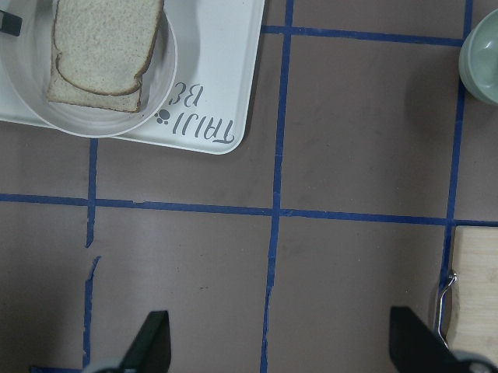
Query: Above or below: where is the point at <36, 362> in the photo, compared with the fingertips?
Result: below
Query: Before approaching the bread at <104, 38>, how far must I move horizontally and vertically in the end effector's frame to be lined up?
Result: left: 181 millimeters, then up: 199 millimeters
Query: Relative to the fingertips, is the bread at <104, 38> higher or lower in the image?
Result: higher
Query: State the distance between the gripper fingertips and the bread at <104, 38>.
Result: 389 millimeters
